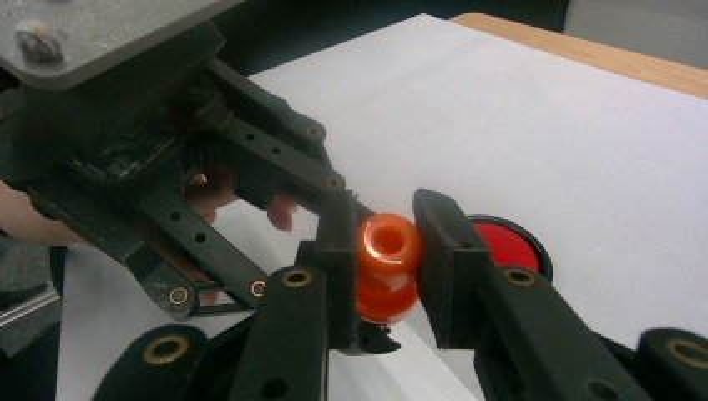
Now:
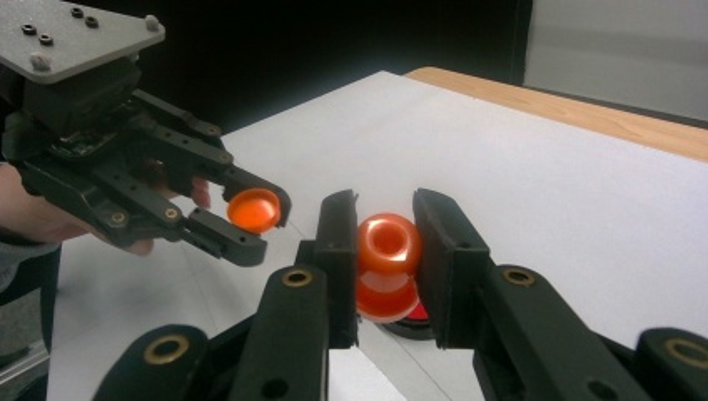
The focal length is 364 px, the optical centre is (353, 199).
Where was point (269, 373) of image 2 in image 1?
on the gripper
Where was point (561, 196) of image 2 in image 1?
[646, 167]
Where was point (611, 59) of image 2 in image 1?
[670, 16]
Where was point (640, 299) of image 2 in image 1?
out of view
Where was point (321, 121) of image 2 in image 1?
[357, 66]
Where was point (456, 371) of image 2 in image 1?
hidden
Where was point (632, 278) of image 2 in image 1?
out of view
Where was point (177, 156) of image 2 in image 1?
moved
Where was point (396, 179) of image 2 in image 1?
[446, 136]
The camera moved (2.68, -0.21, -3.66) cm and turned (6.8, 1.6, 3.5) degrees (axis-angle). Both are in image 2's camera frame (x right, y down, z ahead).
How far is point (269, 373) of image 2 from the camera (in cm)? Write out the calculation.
Same point in image 1: it moves with the camera, so can't triangulate
Depth: about 4.8 cm
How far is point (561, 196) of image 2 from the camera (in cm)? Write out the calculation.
Same point in image 1: (646, 167)
Lens distortion: small
With the camera's turn undone = (646, 167) rotated by (-6.8, -1.6, -3.5) degrees = (627, 193)
Parallax in x = 627 - 561 = 66 px
Pixels from centre = 627 - 353 = 274 px
Depth = (focal length * move right - pixels from centre * move ahead) / parallax = (364 * 2.68 - 274 * (-3.66)) / 66 = (975.52 - (-1002.84)) / 66 = 1978.36 / 66 = 30.0 cm
